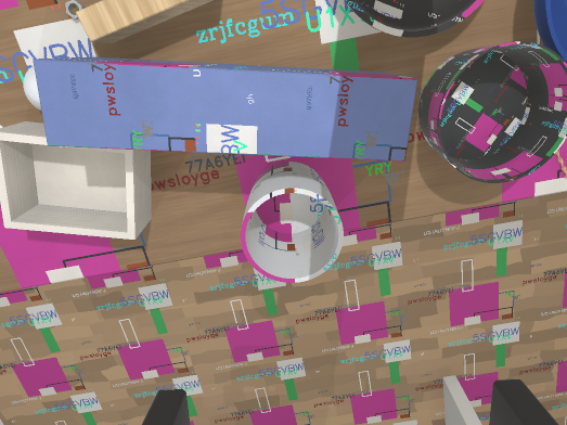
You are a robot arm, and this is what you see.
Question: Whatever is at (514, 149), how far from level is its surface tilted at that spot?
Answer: 86°.

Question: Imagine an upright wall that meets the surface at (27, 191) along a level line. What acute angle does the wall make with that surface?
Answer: 0°.

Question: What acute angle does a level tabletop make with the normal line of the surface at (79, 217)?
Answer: 0°.

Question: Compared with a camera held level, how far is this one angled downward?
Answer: 70°.

